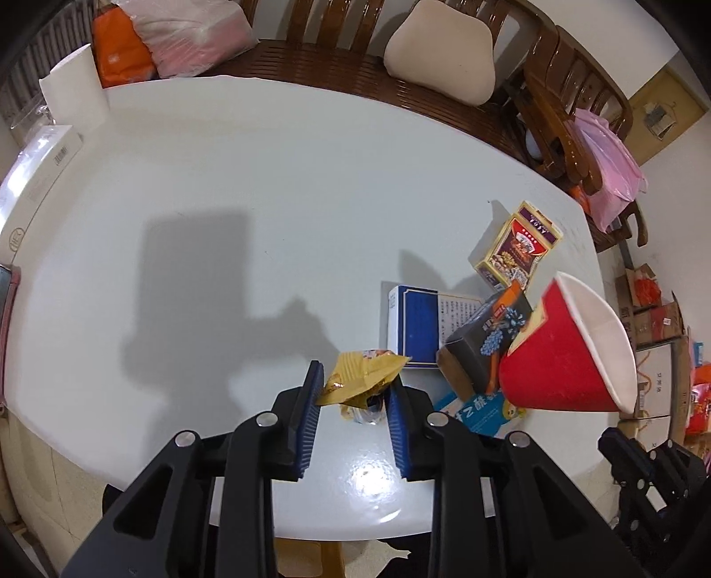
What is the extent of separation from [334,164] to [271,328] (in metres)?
0.165

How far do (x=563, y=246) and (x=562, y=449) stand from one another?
0.279 m

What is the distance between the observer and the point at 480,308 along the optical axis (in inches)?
8.00

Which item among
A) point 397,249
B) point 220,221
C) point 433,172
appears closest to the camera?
point 220,221

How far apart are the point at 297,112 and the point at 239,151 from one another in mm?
89

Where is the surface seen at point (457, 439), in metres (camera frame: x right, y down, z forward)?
(0.029, 0.039, 0.064)

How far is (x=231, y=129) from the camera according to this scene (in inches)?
8.89

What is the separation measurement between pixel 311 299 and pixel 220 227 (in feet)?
0.314

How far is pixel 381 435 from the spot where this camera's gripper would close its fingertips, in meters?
0.087

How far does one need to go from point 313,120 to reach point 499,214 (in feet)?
0.792

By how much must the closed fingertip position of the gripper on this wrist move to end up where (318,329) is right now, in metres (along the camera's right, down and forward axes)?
(-0.024, -0.013, 0.064)

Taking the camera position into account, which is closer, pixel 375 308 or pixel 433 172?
pixel 375 308

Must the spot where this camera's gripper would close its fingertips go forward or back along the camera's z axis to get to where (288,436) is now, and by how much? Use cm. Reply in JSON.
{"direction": "back", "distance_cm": 5.9}

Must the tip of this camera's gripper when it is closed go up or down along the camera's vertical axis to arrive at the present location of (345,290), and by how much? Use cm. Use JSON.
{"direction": "up", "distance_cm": 4.1}

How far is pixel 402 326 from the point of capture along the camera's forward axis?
0.190 metres

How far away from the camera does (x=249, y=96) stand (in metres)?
0.246

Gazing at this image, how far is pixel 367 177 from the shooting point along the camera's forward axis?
9.65 inches

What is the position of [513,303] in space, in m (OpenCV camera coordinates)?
(0.129, 0.003, 0.190)

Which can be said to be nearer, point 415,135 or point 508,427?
point 508,427

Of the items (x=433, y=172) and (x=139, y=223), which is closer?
(x=139, y=223)

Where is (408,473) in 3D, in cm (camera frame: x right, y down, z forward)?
(1.6, 4.8, 6.3)

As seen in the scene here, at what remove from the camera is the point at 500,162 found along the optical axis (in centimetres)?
32.1

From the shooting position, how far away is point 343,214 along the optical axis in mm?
226

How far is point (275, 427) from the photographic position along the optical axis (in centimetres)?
7.3

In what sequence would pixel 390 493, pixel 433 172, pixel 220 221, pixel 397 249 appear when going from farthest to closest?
pixel 433 172 > pixel 397 249 > pixel 220 221 > pixel 390 493

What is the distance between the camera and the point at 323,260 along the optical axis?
0.210 m

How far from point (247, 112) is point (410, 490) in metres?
0.402
